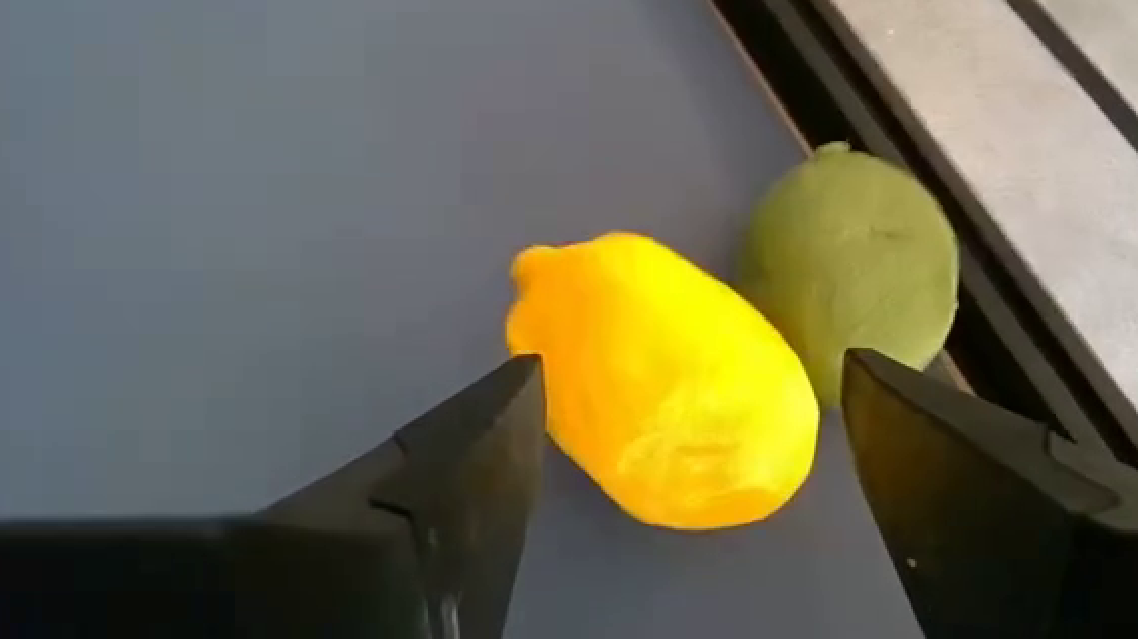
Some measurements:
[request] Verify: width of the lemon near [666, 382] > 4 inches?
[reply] no
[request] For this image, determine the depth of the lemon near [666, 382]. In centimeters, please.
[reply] 11.5 centimeters
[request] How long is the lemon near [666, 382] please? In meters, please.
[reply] 0.072 meters
